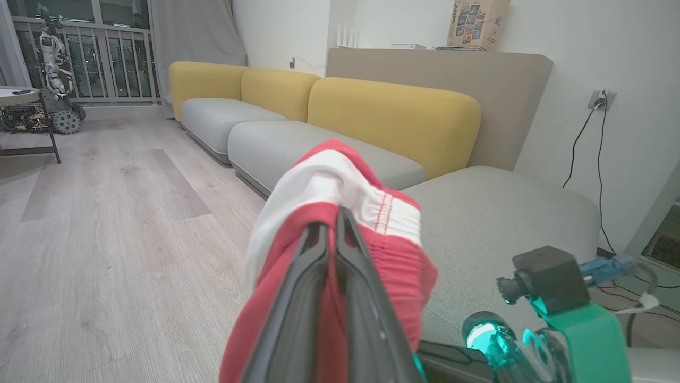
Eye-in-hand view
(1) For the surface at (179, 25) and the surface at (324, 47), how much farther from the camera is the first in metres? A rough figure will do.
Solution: approximately 0.8 m
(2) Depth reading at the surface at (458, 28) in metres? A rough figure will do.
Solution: approximately 1.4 m
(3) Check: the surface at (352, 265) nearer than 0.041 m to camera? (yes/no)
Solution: no
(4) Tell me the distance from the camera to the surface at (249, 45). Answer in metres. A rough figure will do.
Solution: approximately 3.3 m
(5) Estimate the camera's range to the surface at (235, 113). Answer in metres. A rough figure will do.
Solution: approximately 1.9 m
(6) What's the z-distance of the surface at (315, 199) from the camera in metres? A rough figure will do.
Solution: approximately 0.1 m
